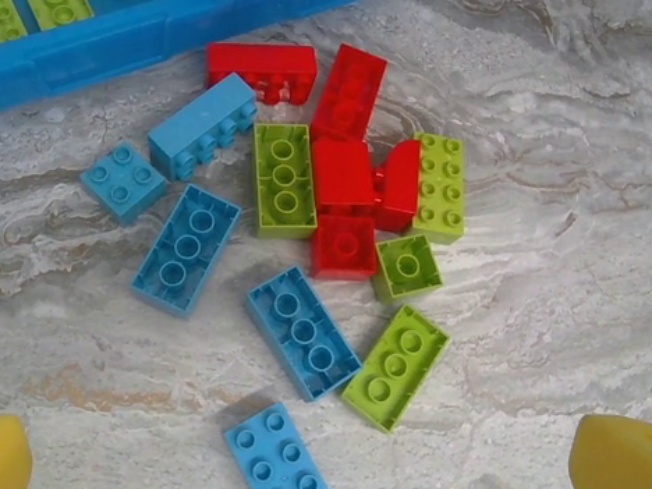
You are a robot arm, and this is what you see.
**Question:** The green brick at [397, 365] length? Measure in metres.
**Answer:** 0.063 metres

**Question:** What width must the gripper clear to close on the green brick at [397, 365]? Measure in metres.
**Answer:** 0.030 metres

**Question:** If you stretched a string from the green brick at [397, 365] straight to the light blue rectangular plastic brick at [183, 257], how long would it be? Measure in metres.
**Answer:** 0.128 metres

